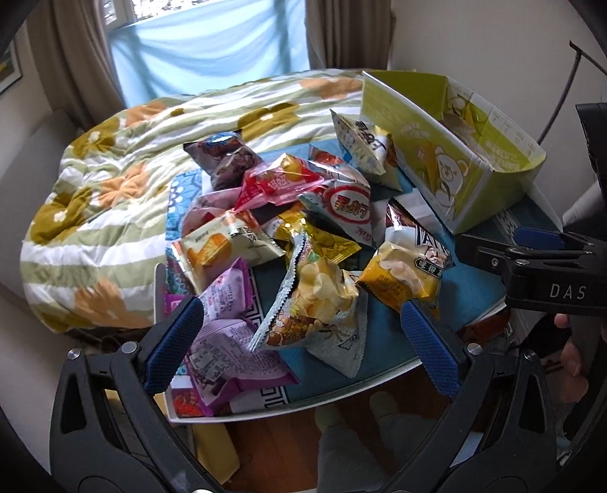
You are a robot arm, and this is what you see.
what depth is pixel (233, 287) at
Give it in centimeters. A rough figure will do. Write numbers in words.
Answer:
twenty centimetres
Guess how far pixel (121, 214) is from the lens. Give it in centimeters. A rough figure will do. Write numbers in words.
Answer:
sixty centimetres
Okay, pixel (224, 152) versus pixel (381, 40): which one's closer to the camera?
Answer:
pixel (224, 152)
Which one is more in the foreground, pixel (355, 369) or pixel (141, 244)?
Answer:
pixel (355, 369)
Give an estimate of the distance between pixel (286, 39) and pixel (233, 287). Give it in centimeters. A rough figure will do. Write numbers in words.
Answer:
one hundred fifty-nine centimetres
Distance of pixel (286, 39) from camera < 82 centimetres?
Answer:
no
